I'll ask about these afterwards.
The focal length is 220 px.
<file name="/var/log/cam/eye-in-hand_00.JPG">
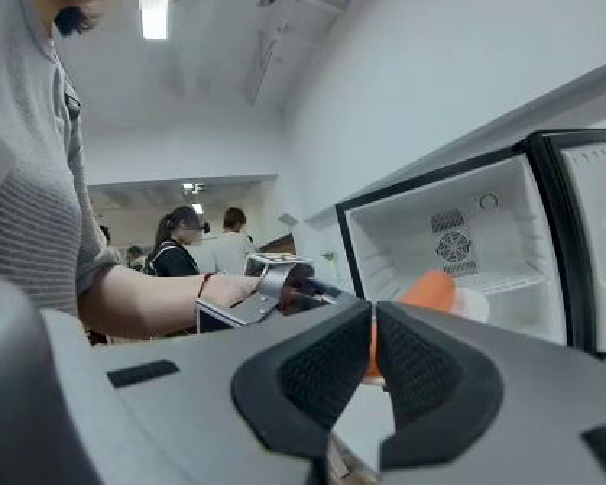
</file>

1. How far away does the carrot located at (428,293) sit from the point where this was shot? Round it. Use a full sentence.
From where the picture was taken, the carrot located at (428,293) is about 7 inches away.
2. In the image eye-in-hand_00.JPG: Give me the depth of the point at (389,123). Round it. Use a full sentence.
Measured from the camera, the point at (389,123) is 44 inches away.
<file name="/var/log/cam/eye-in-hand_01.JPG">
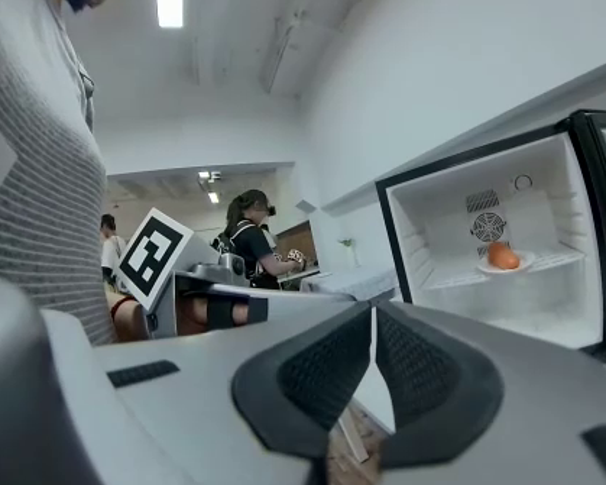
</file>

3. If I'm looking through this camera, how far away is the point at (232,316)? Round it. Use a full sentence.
Looking through the camera, the point at (232,316) is about 6 inches away.
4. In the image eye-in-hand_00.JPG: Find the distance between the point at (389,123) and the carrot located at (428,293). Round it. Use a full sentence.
A string stretched from the point at (389,123) to the carrot located at (428,293) would measure 50 inches.
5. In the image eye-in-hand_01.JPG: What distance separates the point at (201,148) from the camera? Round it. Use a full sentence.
The point at (201,148) lies at roughly 95 inches from the camera.
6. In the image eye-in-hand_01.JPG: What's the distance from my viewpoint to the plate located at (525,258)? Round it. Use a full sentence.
From the lens, the plate located at (525,258) is about 13 inches away.
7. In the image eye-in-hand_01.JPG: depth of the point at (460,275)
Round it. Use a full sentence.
The depth at the point at (460,275) is 17 inches.
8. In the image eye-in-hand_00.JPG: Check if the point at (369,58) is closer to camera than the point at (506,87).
no
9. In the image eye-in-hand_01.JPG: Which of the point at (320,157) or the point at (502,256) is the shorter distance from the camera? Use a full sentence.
Weighing the point at (320,157) against the point at (502,256) for camera distance, the nearer is the point at (502,256).
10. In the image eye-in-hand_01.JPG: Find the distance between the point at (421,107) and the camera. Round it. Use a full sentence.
The point at (421,107) appears at a camera distance of 38 inches.
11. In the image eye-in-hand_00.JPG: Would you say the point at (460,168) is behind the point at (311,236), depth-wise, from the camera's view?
no
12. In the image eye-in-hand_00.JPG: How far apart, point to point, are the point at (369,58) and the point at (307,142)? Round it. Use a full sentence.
The distance of the point at (369,58) from the point at (307,142) is about 46 inches.
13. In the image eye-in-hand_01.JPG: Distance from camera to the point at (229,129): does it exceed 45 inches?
yes
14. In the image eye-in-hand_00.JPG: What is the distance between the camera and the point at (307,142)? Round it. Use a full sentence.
Seen from the camera, the point at (307,142) lies at a depth of 87 inches.
